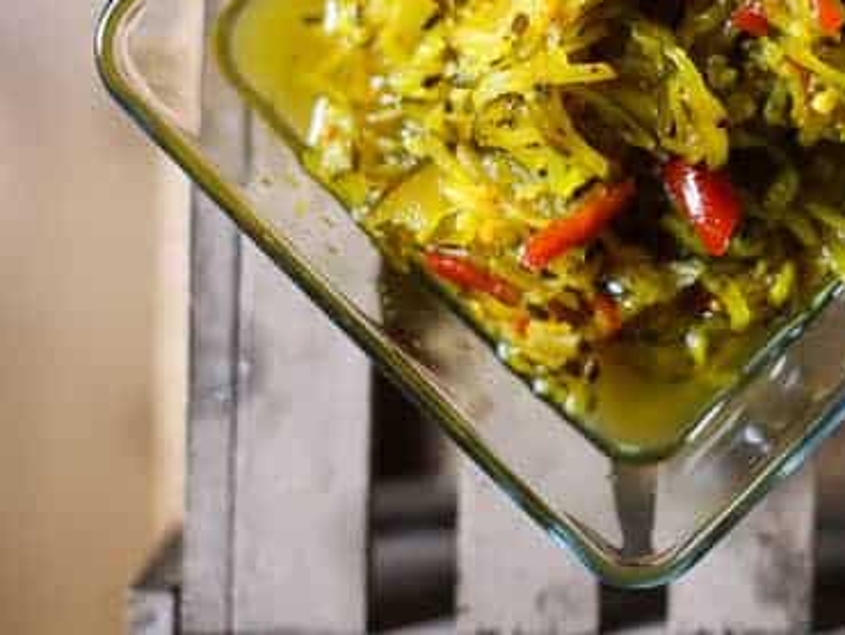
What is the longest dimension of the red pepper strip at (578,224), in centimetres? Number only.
2.6

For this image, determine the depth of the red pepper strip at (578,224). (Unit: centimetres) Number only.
52.0

